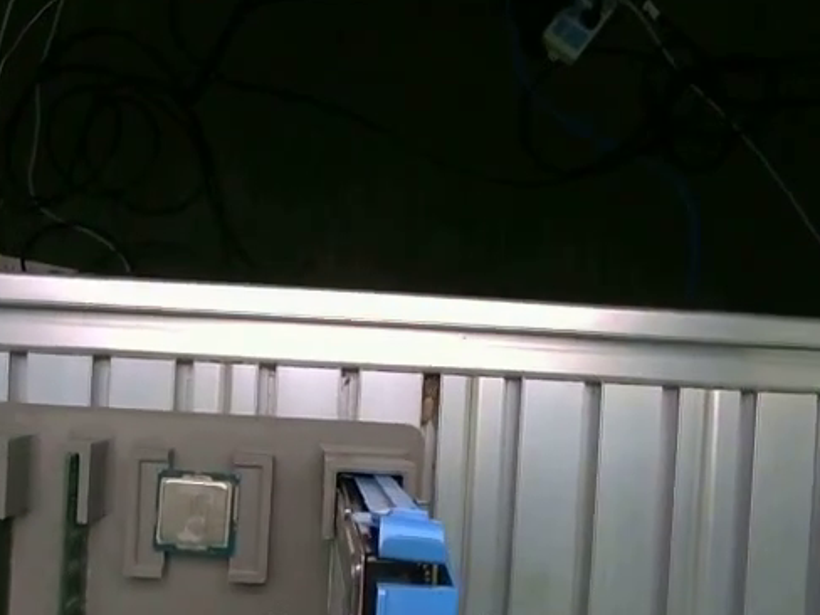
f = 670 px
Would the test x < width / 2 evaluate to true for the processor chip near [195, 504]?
Yes
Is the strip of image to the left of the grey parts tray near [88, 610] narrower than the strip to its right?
Yes
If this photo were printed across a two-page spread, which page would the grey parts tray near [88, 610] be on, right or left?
Left
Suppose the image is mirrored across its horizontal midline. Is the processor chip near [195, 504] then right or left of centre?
Left
